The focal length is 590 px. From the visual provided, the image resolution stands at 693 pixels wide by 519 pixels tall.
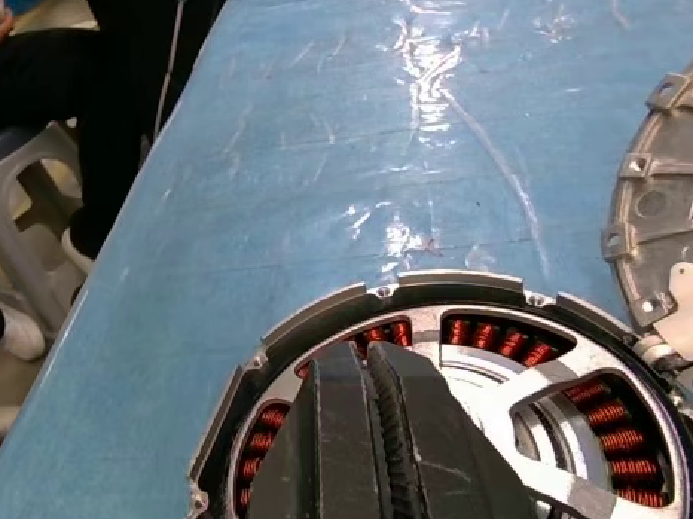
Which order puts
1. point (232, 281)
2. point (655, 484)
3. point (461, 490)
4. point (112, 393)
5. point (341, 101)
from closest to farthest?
point (461, 490)
point (655, 484)
point (112, 393)
point (232, 281)
point (341, 101)

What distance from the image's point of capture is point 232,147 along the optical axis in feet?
0.86

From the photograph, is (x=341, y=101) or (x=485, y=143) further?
(x=341, y=101)

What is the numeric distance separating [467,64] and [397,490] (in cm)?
25.8

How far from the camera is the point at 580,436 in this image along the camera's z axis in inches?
4.38

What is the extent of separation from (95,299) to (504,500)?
170 millimetres

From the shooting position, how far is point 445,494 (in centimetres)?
6.2

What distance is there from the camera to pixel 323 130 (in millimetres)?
264

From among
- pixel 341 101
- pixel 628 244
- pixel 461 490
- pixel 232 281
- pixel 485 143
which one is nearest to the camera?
pixel 461 490

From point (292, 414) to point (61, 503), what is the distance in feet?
0.33

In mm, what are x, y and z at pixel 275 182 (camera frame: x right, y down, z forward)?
(-29, -30, 239)

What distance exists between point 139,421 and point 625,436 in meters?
0.12

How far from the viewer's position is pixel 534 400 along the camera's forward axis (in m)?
0.11

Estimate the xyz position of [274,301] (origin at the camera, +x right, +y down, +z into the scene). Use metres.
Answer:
(-0.023, 0.014, 0.188)

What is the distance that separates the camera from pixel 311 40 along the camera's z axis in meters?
0.34

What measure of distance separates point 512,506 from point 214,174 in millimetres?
208

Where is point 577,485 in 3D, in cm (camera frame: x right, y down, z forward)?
(3.9, 3.8, 10.1)

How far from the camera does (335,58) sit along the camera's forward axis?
1.037ft

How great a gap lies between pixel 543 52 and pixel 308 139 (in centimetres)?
11.8

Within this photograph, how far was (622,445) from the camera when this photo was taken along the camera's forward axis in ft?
0.36

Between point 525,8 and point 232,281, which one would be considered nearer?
point 232,281

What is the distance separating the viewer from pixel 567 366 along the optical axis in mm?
114

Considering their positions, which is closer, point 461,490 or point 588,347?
point 461,490
